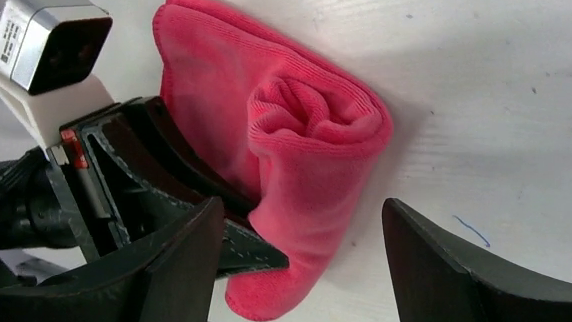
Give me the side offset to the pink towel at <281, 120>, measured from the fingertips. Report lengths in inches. 0.4 to the left
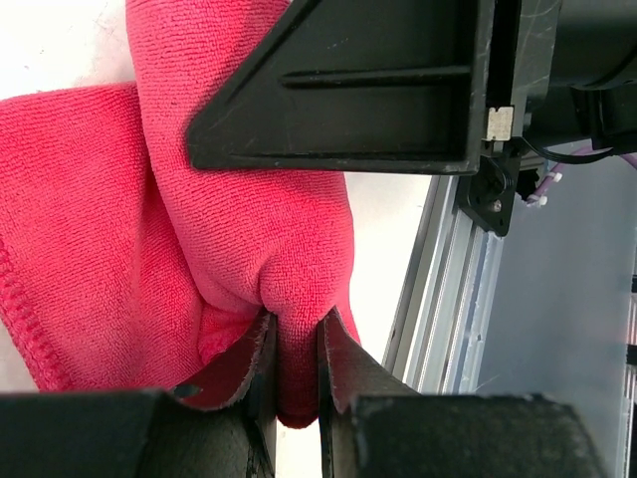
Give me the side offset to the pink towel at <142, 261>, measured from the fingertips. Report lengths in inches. 2.3 to the left
